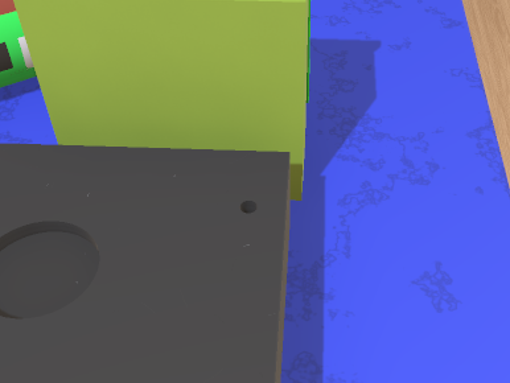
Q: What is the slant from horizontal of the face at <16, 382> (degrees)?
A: 0
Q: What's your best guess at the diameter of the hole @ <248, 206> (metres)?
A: 0.006
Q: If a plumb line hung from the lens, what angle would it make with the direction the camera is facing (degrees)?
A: 45
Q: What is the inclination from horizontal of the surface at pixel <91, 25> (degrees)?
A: 90
